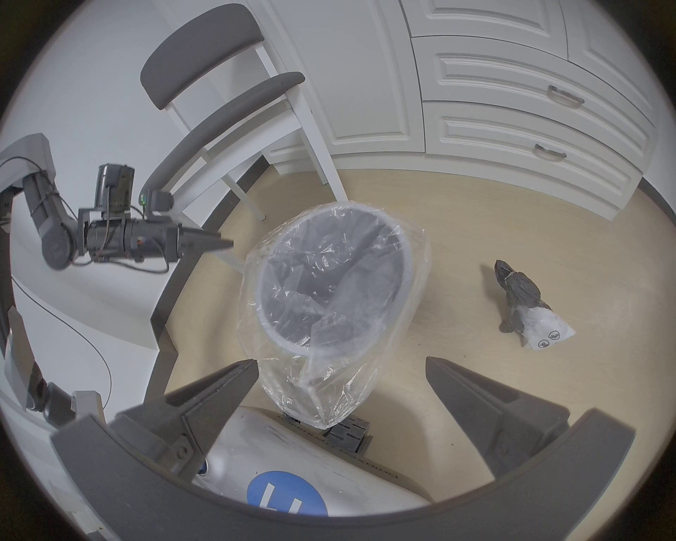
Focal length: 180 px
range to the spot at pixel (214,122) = 196 mm
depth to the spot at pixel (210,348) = 555 mm
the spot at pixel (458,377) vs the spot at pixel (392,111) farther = the spot at pixel (392,111)
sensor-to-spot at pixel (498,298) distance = 336 mm
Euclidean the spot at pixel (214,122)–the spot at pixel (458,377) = 388 mm
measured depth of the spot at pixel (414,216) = 522 mm
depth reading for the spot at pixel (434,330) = 363 mm
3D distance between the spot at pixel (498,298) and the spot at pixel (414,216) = 325 mm
